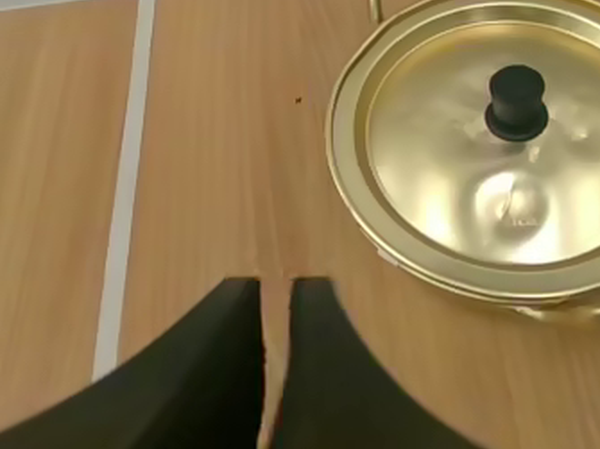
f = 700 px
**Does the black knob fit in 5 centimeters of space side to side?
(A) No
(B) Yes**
(B) Yes

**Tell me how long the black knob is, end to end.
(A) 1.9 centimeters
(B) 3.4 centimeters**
(B) 3.4 centimeters

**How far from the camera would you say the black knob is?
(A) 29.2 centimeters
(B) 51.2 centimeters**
(A) 29.2 centimeters

